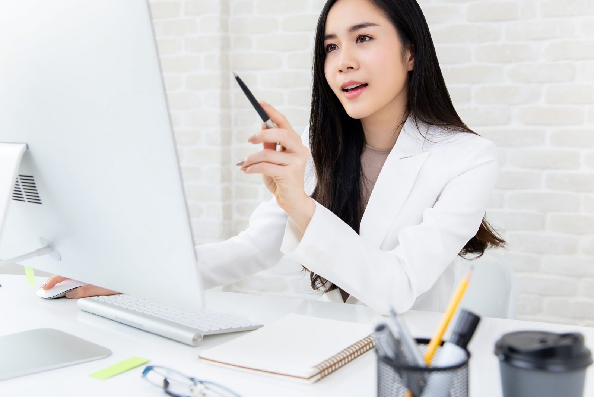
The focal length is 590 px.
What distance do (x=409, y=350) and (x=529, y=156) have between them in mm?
2010

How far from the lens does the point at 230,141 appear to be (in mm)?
2814

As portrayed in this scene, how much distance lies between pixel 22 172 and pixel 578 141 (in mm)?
2059

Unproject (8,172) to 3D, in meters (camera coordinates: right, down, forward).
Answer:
(-0.40, -0.04, 0.81)

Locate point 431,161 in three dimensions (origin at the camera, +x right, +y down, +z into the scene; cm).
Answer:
(31, -9, 139)

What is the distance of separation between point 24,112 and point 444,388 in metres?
0.64

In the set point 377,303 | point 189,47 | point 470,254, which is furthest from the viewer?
point 189,47

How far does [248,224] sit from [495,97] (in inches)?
49.1

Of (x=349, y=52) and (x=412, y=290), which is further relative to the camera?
(x=349, y=52)

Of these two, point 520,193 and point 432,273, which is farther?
point 520,193

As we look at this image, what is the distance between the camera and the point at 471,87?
239 cm

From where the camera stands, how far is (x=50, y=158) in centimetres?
80

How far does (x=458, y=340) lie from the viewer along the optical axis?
1.75 ft

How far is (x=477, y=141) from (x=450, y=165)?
0.31ft

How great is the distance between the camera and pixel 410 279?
111cm

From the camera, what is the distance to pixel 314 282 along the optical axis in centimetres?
154

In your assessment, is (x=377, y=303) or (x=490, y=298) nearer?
(x=377, y=303)

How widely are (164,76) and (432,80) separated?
1711mm

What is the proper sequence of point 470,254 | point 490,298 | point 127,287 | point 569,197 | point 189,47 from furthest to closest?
point 189,47 > point 569,197 > point 470,254 > point 490,298 > point 127,287

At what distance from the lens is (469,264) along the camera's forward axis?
137 centimetres

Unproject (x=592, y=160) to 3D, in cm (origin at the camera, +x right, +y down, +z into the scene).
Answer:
(113, -15, 227)

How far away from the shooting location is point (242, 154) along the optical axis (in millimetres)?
2805

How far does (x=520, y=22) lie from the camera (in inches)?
90.7
